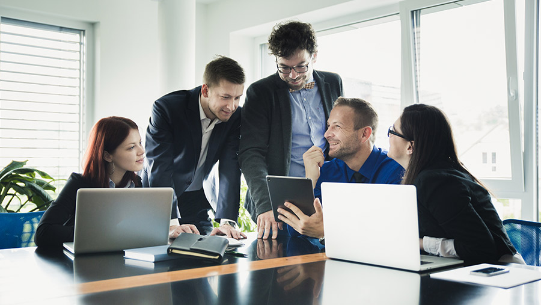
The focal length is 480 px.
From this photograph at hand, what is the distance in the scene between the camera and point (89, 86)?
4.62 metres

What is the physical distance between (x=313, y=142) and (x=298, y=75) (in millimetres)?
410

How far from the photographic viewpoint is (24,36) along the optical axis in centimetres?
431

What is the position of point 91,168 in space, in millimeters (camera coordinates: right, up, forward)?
(-906, -79, 2443)

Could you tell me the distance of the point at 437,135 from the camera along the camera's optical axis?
6.89ft

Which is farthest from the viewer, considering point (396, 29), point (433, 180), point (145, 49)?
point (145, 49)

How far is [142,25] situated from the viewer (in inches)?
190

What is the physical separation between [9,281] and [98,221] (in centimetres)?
46

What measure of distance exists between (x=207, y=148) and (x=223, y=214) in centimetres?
42

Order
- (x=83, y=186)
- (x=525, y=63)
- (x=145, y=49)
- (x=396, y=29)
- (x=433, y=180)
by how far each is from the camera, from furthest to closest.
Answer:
1. (x=145, y=49)
2. (x=396, y=29)
3. (x=525, y=63)
4. (x=83, y=186)
5. (x=433, y=180)

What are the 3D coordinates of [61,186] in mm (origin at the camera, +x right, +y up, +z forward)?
(-1936, -318, 4473)

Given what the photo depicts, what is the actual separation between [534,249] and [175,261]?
5.31 ft

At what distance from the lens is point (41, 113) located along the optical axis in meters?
4.39

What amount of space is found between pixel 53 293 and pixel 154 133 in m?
1.53

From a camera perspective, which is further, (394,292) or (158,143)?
(158,143)

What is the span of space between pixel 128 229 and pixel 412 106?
1.36 meters

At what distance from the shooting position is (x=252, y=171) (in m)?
2.60

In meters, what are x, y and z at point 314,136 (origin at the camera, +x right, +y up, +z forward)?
(0.25, 0.09, 2.81)

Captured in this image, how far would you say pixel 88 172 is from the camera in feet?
7.97

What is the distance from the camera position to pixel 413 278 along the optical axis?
4.81 feet

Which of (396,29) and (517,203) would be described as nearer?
(517,203)

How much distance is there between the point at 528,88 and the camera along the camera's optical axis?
10.5 feet

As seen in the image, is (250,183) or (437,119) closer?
(437,119)
